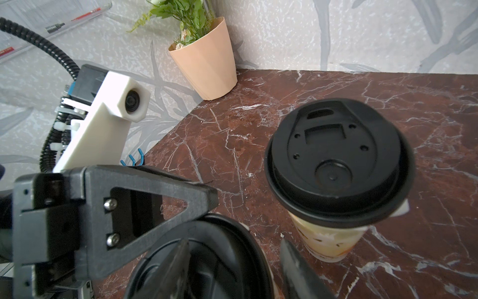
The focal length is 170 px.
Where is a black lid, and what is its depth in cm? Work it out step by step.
Pixel: (339, 166)
Endpoints: (297, 216), (380, 115)
Size in pixels = √((380 - 297)² + (216 - 115)²) = 131 px
True size ≈ 7.8 cm
Distance = focal length · true size / size in pixels = 170 · 7.8 / 131 = 10.1 cm
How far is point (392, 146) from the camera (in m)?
0.092
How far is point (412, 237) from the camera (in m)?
0.202
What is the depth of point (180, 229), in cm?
10.7
